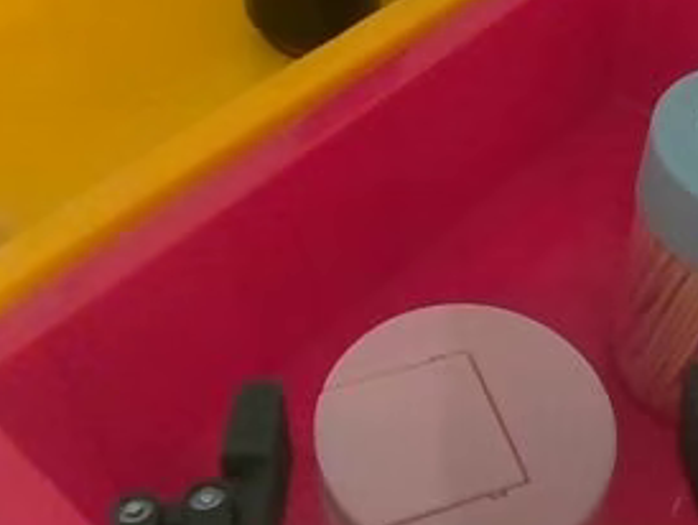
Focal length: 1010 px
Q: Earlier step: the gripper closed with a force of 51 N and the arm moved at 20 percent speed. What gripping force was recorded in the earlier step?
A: 51 N
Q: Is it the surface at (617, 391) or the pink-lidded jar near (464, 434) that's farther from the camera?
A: The surface at (617, 391)
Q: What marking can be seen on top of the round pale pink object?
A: It has thin dark lines forming part of a rectangle.
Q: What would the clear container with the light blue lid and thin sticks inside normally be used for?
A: Storing small sticks, such as toothpicks
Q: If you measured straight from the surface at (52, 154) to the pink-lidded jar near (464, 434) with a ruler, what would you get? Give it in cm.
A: Around 20.6 centimetres
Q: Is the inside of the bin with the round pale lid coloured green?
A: No, it's pinkish red.
